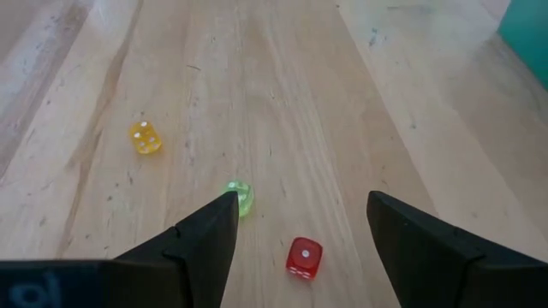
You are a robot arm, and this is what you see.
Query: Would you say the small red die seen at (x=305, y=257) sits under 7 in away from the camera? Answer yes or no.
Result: Yes.
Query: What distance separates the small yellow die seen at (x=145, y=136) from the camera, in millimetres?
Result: Depth: 156 mm.
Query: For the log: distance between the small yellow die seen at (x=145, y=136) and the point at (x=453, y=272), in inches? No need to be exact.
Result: Looks like 6 in.
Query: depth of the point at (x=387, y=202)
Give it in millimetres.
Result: Somewhere near 92 mm.
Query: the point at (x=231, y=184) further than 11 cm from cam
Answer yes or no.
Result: Yes.
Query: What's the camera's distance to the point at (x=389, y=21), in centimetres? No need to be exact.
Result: Roughly 25 cm.
